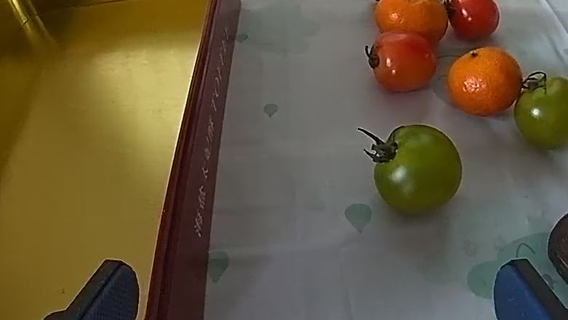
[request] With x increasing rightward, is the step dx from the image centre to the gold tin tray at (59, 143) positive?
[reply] no
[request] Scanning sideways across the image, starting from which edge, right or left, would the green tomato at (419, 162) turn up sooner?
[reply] right
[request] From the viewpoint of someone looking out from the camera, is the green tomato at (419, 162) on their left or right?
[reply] right
